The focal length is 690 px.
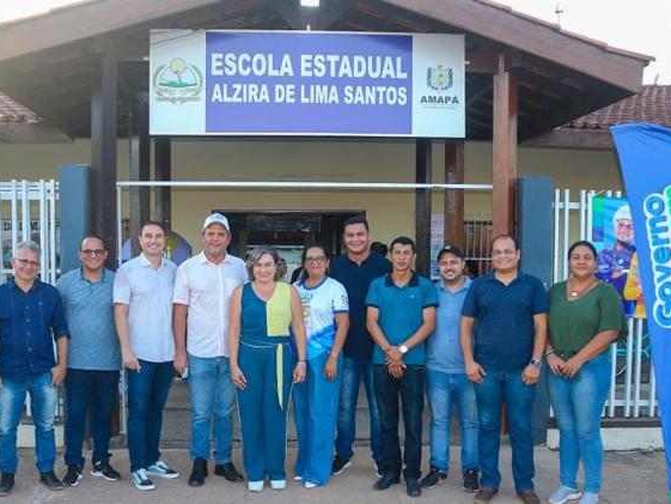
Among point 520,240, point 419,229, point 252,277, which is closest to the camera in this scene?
point 252,277

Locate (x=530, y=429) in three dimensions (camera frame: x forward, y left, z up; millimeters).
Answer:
(4258, -1208, -1097)

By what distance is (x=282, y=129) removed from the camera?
5262 mm

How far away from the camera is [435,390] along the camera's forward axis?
4.43m

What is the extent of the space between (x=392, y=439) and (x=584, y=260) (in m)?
1.67

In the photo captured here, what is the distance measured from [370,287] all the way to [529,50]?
226 centimetres

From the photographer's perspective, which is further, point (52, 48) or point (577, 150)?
point (577, 150)

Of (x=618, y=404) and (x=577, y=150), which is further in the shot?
(x=577, y=150)

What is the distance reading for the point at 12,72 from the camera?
5471mm

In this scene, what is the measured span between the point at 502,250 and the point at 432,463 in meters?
1.52

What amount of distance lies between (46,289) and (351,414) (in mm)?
2185

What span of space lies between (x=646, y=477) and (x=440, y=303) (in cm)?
211

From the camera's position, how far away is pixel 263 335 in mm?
4343

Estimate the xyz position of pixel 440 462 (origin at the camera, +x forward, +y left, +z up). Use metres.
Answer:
(4.57, -0.70, -1.40)

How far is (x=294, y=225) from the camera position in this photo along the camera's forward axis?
10.8 metres

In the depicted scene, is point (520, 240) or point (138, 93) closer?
point (520, 240)

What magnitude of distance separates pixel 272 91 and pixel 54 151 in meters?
6.07

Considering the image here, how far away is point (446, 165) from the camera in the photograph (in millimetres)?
8514

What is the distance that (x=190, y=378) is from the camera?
452 centimetres

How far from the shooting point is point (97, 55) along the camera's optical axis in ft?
17.6

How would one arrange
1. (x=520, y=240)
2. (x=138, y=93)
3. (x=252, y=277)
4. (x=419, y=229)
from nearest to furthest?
(x=252, y=277)
(x=520, y=240)
(x=138, y=93)
(x=419, y=229)

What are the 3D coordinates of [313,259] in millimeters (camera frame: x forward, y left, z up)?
(4440, 140, -46)

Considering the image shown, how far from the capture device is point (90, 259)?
4399 millimetres
